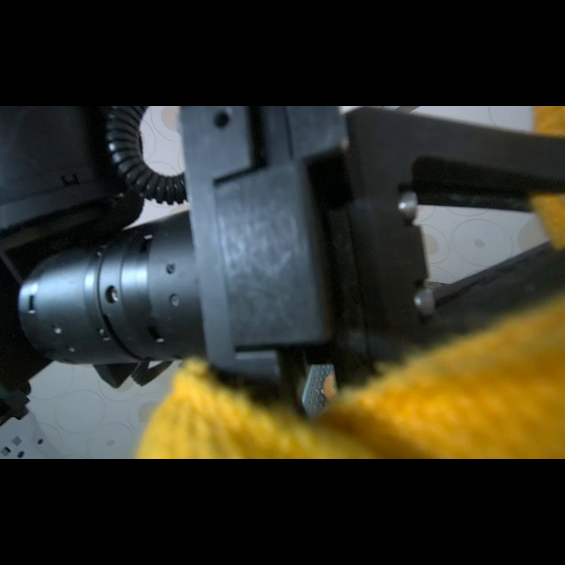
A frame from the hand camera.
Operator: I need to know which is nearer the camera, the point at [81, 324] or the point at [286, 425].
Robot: the point at [286, 425]
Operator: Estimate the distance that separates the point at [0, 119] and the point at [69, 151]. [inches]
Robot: 0.7 in
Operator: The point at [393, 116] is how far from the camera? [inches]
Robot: 2.1 in
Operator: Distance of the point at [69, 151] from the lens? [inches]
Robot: 2.9 in
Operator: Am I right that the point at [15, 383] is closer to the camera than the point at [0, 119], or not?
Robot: no
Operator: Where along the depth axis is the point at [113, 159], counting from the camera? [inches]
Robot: 3.0 in
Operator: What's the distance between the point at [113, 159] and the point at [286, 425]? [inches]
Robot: 3.7 in
